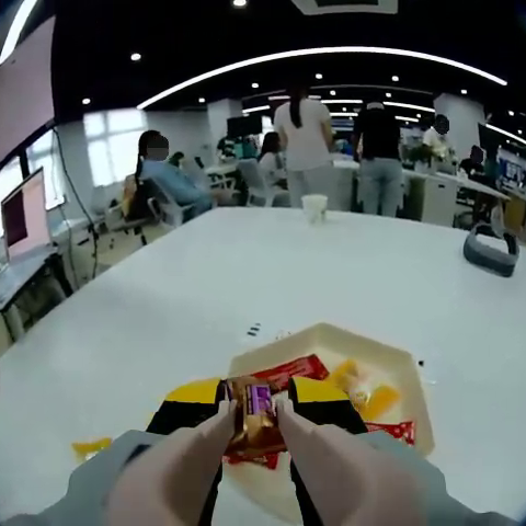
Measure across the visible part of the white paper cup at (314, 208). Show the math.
Actual size ≈ 8.2 cm
Edge pixels: (314, 194), (314, 223)
Size in pixels = 223 - 194 = 29 px
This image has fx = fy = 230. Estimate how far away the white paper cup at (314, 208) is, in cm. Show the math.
Distance = focal length * actual size / size in pixels = 230 * 8.2 / 29 = 65.0 cm
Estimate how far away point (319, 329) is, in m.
0.258
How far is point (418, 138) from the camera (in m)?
4.181
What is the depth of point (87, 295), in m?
0.452
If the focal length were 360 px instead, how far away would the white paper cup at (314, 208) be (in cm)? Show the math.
Distance = focal length * actual size / size in pixels = 360 * 8.2 / 29 = 101.8 cm
